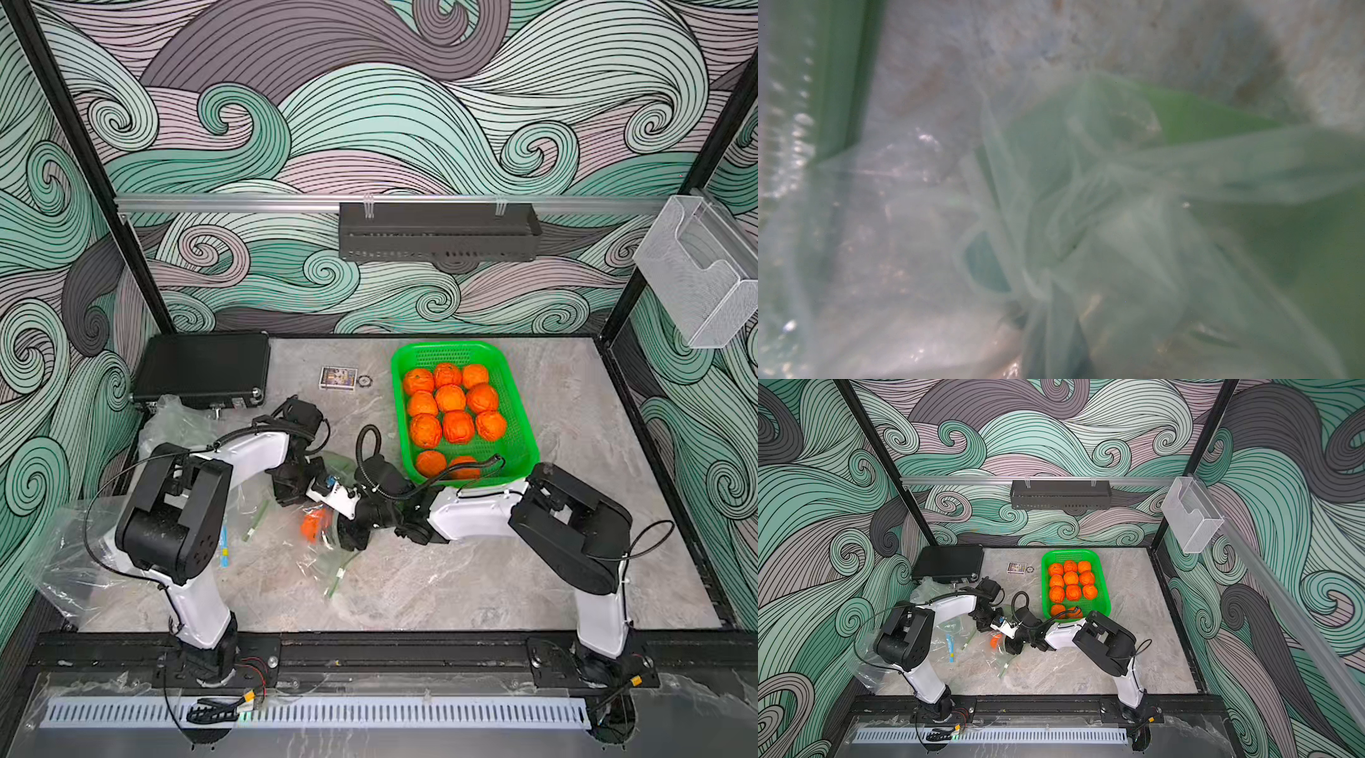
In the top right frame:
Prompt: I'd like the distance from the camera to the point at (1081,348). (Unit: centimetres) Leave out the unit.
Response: 7.7

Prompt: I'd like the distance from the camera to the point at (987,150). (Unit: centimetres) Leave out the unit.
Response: 6.9

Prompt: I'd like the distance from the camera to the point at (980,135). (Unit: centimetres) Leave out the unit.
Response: 6.8

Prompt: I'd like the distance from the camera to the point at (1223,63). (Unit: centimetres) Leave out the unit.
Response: 6.7

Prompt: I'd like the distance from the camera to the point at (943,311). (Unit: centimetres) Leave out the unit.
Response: 8.6

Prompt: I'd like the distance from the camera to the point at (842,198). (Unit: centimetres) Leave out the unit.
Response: 6.9

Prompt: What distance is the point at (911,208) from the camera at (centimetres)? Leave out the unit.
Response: 7.2

